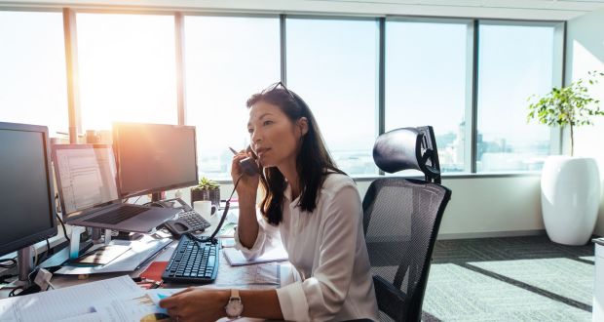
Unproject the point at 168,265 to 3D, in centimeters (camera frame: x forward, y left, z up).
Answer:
(101, 39, -31)

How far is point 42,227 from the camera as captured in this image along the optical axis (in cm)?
94

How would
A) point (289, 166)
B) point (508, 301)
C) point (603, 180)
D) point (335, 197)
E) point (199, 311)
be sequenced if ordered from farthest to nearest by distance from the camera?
1. point (603, 180)
2. point (508, 301)
3. point (289, 166)
4. point (335, 197)
5. point (199, 311)

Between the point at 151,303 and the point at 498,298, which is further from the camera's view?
the point at 498,298

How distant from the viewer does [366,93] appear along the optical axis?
12.2ft

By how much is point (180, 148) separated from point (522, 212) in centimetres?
366

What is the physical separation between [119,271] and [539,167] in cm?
438

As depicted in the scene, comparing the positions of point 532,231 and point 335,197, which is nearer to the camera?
point 335,197

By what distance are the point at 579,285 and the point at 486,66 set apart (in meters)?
2.35

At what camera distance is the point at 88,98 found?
11.7 feet

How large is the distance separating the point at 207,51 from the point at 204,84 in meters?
0.34

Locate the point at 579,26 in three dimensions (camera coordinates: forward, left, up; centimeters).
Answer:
(366, -294, 142)

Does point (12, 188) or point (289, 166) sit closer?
point (12, 188)

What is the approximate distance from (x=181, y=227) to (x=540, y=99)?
12.6ft

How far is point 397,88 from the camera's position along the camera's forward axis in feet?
12.3

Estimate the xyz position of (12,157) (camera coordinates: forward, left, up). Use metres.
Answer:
(0.84, 0.70, 0.01)

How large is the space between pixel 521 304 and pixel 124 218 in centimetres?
240

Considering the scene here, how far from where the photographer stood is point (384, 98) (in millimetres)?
3701

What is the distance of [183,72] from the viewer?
3.54m

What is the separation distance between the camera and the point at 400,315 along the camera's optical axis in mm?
965

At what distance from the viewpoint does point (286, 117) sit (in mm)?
1057

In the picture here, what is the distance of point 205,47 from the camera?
140 inches

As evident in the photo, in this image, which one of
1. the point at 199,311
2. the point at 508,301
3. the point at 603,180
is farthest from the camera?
the point at 603,180
